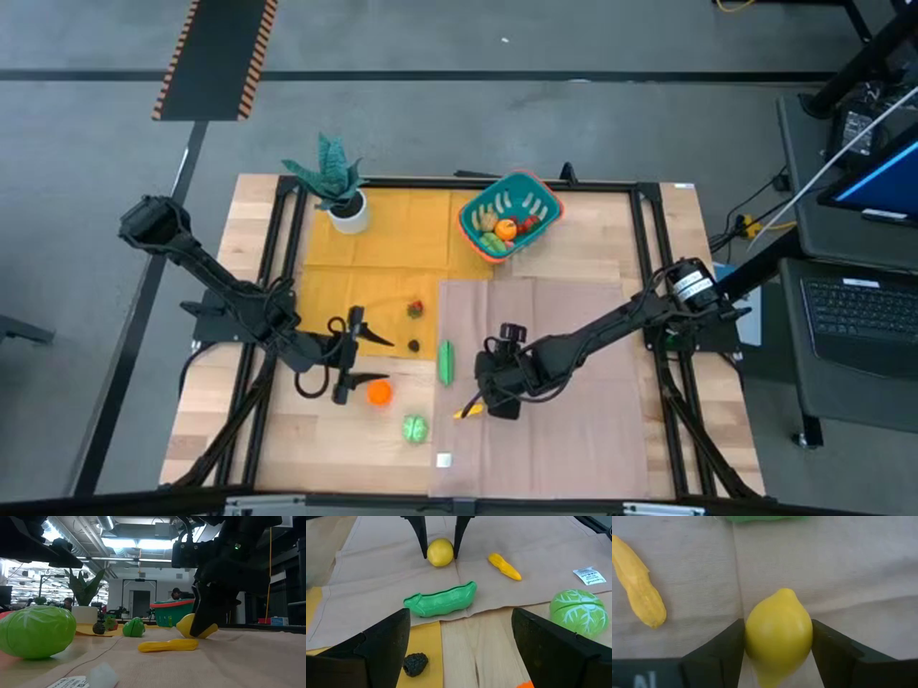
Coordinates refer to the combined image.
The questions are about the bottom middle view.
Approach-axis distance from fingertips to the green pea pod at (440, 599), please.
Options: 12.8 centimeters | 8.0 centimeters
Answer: 12.8 centimeters
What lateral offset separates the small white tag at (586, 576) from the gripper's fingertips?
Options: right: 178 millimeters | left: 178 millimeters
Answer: right: 178 millimeters
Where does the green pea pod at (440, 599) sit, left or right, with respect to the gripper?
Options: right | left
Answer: left
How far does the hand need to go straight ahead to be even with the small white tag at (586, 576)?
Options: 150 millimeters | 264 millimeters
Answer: 150 millimeters
